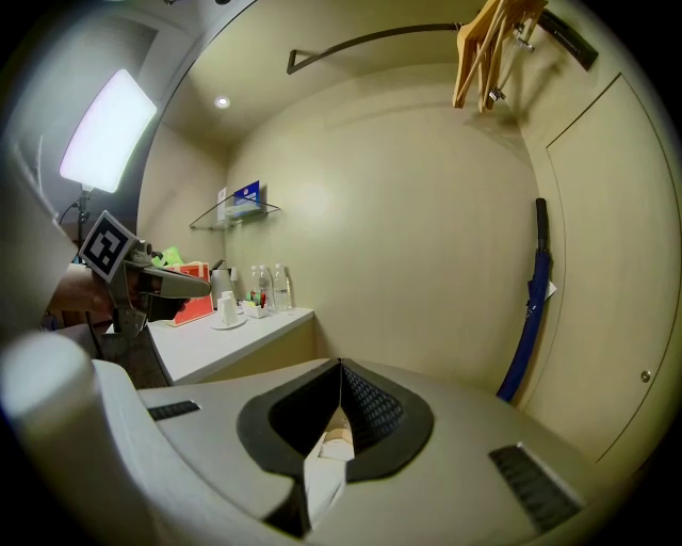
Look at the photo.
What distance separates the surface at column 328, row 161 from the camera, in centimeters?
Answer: Roughly 60.0 cm.
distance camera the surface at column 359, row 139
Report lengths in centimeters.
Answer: Roughly 53.6 cm.
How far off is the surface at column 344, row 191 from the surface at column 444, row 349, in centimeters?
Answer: Roughly 70.2 cm.
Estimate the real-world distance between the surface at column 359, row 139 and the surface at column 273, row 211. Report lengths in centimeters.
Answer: Roughly 52.3 cm.
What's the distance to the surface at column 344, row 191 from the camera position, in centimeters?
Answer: Roughly 58.8 cm.
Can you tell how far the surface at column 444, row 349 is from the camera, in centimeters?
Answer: Roughly 49.3 cm.
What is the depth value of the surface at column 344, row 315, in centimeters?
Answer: Roughly 64.4 cm.
